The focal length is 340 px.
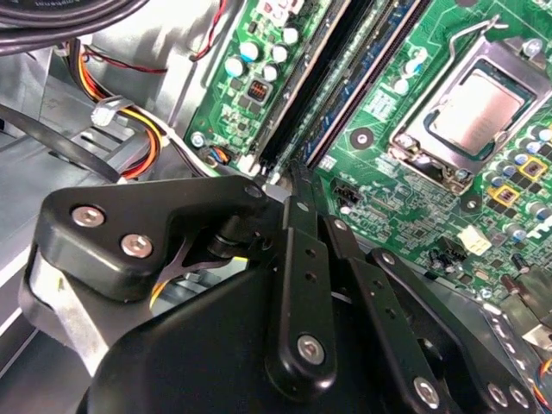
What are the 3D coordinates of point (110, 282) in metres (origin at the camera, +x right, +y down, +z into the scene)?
(-0.034, 0.016, 0.069)

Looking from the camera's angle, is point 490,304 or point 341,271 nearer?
point 341,271

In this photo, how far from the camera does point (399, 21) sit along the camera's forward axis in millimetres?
145

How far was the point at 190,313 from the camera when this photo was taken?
6.8 centimetres

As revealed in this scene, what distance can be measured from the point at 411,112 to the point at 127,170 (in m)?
0.137

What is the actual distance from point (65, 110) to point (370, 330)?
154 mm

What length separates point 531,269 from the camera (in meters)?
0.208

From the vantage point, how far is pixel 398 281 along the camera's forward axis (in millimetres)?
112

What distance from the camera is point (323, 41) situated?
0.136 meters

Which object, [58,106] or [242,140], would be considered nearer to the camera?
[58,106]

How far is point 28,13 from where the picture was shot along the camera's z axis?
3.82 inches

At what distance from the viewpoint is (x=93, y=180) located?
0.389 ft

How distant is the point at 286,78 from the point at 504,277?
183mm

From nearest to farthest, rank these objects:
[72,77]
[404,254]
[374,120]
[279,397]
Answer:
[279,397] → [72,77] → [374,120] → [404,254]

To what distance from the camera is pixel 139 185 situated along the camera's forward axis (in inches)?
3.61

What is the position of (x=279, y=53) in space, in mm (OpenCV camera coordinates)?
(2, -65, 147)

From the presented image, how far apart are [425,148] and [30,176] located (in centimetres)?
16.8

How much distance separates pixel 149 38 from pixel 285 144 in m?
0.087

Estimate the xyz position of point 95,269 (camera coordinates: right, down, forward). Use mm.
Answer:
(-37, 13, 69)

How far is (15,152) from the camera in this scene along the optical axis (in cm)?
11.8

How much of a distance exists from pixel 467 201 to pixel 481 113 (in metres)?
0.052

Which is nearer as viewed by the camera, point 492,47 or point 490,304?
point 492,47

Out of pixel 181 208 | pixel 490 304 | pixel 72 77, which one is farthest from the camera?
pixel 490 304
